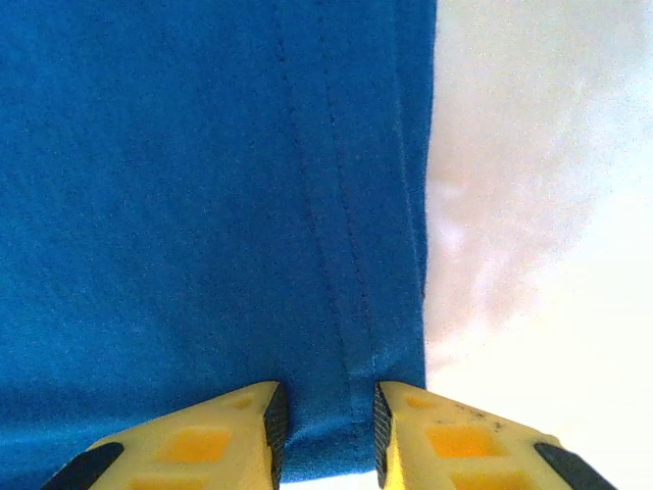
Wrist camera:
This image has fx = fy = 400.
Question: The stitched hem @ (x=354, y=255) closer than 100 mm to the lens? Return JSON.
Answer: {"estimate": true}

Question: Give an estimate of the distance between the stitched hem @ (x=354, y=255) and the spot at pixel (x=147, y=411). Answer in millimeters. Return JSON.
Answer: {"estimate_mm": 61}

Question: What's the camera's distance to the spot at pixel (x=534, y=234)? Answer in millimeters. Return JSON.
Answer: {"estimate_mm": 94}

Question: Next, the distance between the spot at pixel (x=90, y=319) and the spot at pixel (x=487, y=86). Answer in millimeters. Return JSON.
Answer: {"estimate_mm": 95}

Question: what depth is the spot at pixel (x=291, y=360) at
Answer in millimeters. Return JSON.
Answer: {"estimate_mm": 92}

Question: Is distance camera to the spot at pixel (x=147, y=411) smaller than 40 mm? Return JSON.
Answer: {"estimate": false}

Question: How far into the scene is the spot at pixel (x=90, y=319), counting from the camera? Answer in millimeters. Return JSON.
Answer: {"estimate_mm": 84}

Question: In this picture, how far from the camera is the spot at pixel (x=487, y=86)? Answer in millimeters. Return JSON.
Answer: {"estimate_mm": 80}

